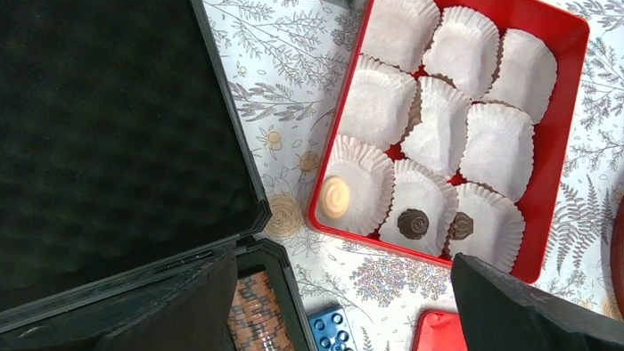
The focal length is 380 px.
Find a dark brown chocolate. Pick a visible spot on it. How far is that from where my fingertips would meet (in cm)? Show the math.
Where the fingertips would meet: at (344, 264), depth ≈ 14.9 cm
Dark brown chocolate: at (413, 221), depth ≈ 34.7 cm
Ahead = object depth − fingertip depth = 34.7 − 14.9 = 19.8 cm
Right of the fingertips ≈ 5.9 cm
Down from the fingertips ≈ -1.4 cm
Distance = √(ahead² + right² + down²) = √(19.8² + 5.9² + (-1.4)²) = 20.7 cm
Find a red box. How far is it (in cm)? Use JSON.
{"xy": [554, 25], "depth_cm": 35.7}
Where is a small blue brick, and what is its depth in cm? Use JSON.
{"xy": [328, 322], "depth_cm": 32.9}
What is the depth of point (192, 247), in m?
0.278
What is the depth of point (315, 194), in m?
0.295
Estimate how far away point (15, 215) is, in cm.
24.1
